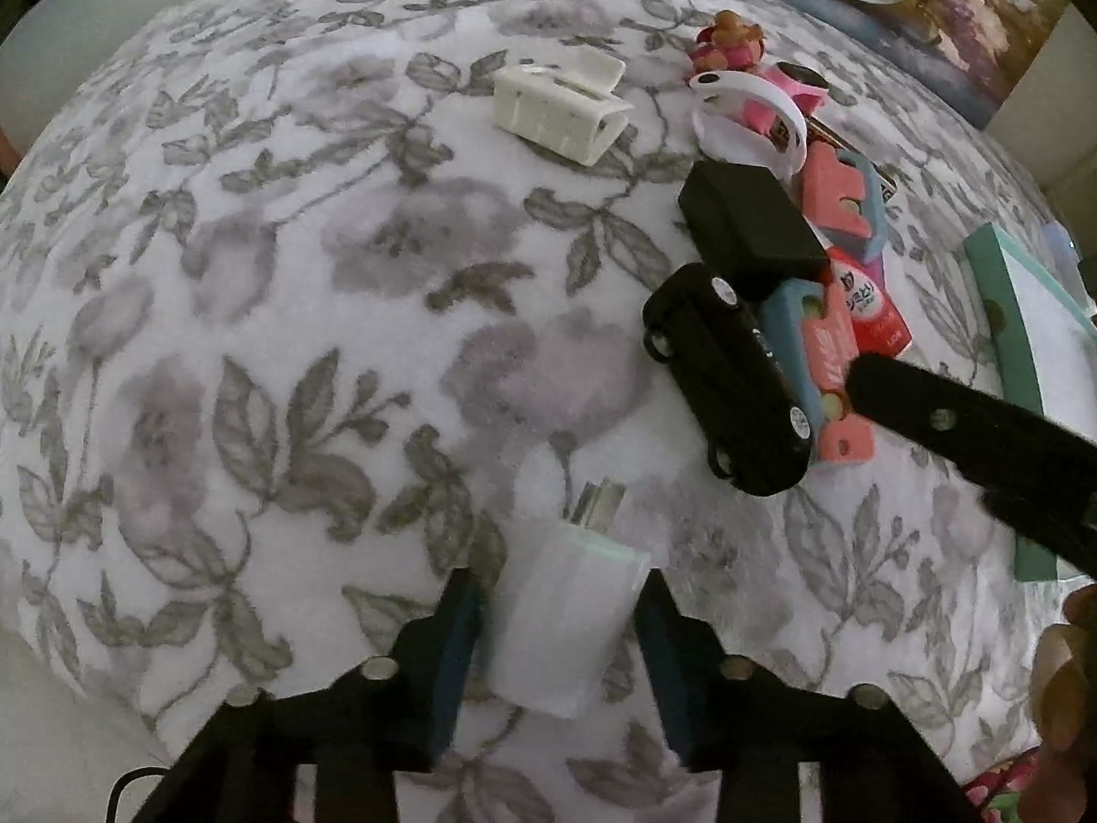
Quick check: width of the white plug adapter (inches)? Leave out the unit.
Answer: 1.3
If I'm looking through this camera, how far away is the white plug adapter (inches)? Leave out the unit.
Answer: 4.0
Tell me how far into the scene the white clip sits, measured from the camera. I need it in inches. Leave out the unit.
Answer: 5.6
